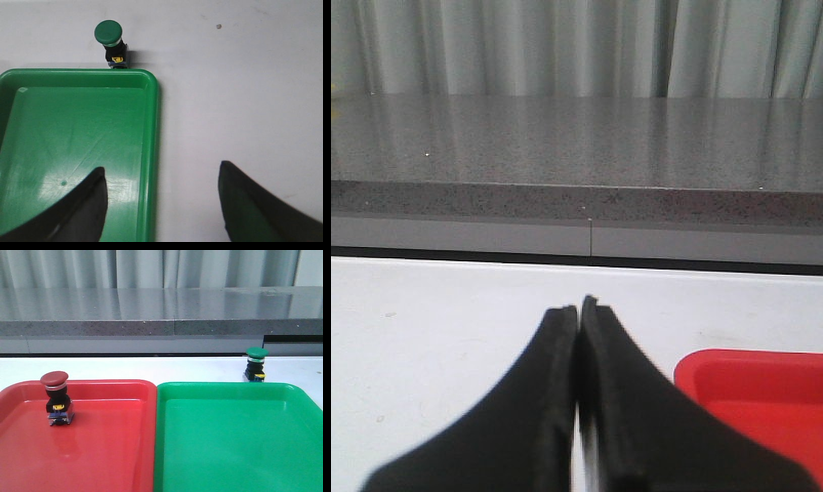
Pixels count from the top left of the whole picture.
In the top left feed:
Say whether the arm needs to shift left or right to align with the green tray @ column 151, row 151. Reply in plain English. -> Left.
distance camera the green tray @ column 151, row 151
In millimetres, please. Reply in plain English. -> It's roughly 329 mm from the lens.
